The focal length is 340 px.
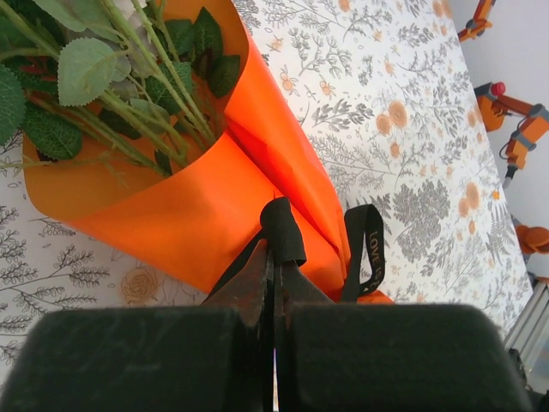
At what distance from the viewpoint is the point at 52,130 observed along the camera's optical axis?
20.7 cm

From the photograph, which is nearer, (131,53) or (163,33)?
(131,53)

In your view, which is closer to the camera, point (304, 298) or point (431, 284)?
point (304, 298)

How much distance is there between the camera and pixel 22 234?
22.0cm

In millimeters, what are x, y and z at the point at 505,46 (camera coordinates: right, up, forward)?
(432, 295, 613)

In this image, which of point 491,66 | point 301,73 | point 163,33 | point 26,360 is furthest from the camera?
point 491,66

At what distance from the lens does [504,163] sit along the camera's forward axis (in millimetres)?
682

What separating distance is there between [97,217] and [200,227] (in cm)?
5.2

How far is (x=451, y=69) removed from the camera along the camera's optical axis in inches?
22.72

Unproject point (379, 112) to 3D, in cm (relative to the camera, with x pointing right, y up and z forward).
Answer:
(14.5, 12.6, 44.9)

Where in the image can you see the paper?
[197, 206]

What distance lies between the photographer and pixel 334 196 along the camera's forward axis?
289 mm

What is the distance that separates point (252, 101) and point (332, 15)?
0.280 meters

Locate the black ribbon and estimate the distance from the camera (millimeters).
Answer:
(283, 227), 132 millimeters

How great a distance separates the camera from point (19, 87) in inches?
6.52

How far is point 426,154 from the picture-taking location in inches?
19.75

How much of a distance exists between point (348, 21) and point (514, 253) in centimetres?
53.3

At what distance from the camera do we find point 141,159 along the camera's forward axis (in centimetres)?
24.2

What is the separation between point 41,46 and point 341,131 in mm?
307
